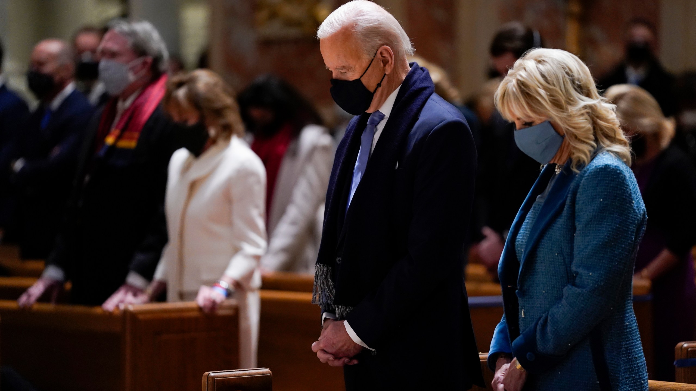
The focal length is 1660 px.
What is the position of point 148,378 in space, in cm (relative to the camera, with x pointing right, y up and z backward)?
(-83, -76, -693)

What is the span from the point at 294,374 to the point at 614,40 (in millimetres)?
8538

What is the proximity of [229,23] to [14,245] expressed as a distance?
19.5 ft

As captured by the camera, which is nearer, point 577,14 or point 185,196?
point 185,196

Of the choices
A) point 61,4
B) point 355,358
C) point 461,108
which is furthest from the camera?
point 61,4

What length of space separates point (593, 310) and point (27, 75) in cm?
825

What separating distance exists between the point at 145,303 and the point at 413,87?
305 centimetres

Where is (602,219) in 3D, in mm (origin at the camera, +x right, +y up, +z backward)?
(648, -61, -4211)

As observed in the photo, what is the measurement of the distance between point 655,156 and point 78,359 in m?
3.09

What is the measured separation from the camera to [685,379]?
5.25m

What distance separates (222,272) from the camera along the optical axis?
753cm

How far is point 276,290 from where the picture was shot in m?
9.10

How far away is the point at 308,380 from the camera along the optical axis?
25.8 ft

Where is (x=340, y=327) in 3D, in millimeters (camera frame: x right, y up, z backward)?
(-22, -370, -4645)

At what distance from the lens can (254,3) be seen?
17.9 m

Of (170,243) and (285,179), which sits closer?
(170,243)

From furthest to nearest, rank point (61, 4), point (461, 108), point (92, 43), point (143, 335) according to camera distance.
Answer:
point (61, 4) → point (92, 43) → point (461, 108) → point (143, 335)

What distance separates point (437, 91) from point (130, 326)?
2.53m

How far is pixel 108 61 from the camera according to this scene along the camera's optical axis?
8.48 m

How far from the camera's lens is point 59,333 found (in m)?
8.41

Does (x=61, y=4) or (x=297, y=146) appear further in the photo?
(x=61, y=4)

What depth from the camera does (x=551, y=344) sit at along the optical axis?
4.30 metres

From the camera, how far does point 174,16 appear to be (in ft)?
84.1
